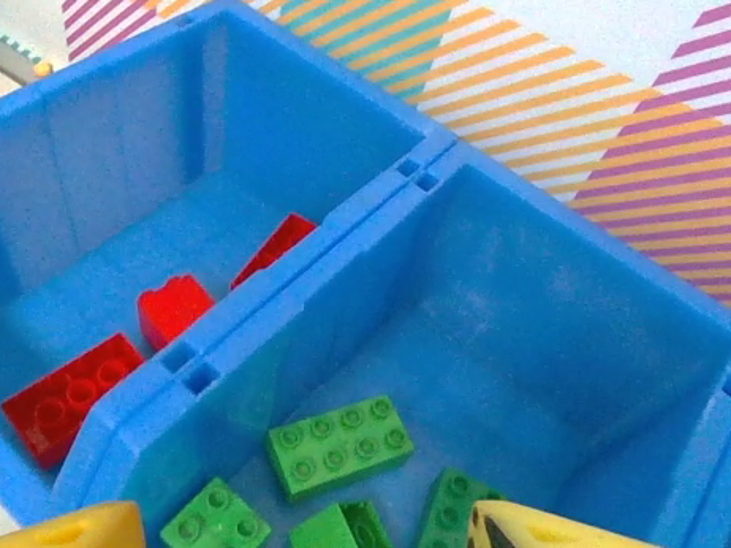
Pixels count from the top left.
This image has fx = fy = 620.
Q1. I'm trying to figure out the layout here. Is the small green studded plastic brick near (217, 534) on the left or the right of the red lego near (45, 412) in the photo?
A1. right

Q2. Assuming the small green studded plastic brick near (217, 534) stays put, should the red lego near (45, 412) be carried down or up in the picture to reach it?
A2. down

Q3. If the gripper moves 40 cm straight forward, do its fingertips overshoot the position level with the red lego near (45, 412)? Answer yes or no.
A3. Yes

